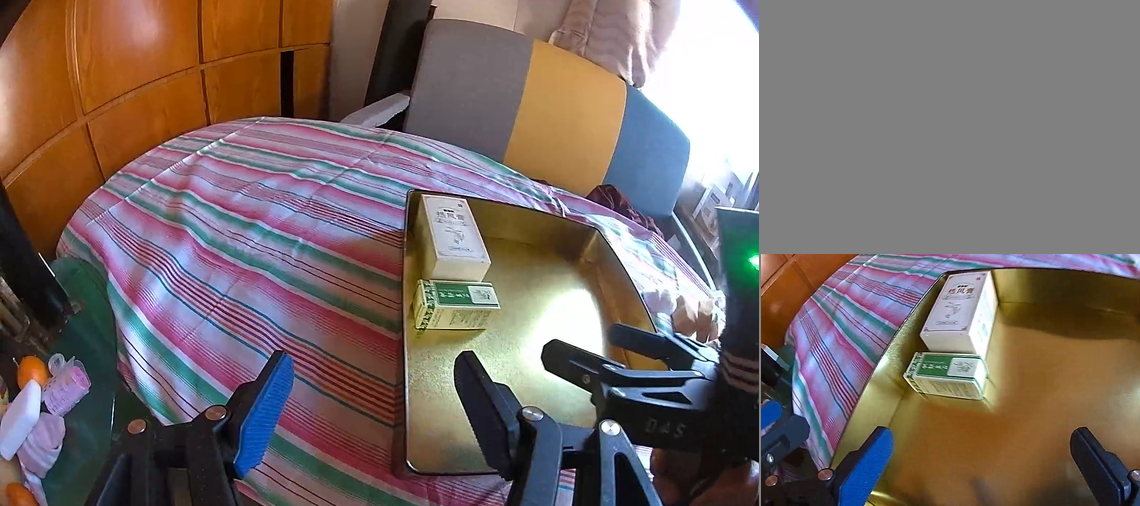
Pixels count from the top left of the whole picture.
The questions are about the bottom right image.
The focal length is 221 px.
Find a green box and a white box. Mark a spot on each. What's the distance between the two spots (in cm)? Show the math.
Green box: at (947, 377), depth ≈ 19.0 cm
White box: at (961, 314), depth ≈ 20.1 cm
Offset across the image ≈ 5.9 cm
Depth offset = 20.1 - 19.0 = 1.1 cm
Total distance = √(offset across the image² + depth offset²) = √(5.9² + 1.1²) = 6.0 cm
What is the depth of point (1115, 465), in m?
0.071
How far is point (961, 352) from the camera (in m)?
0.205
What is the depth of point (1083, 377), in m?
0.192
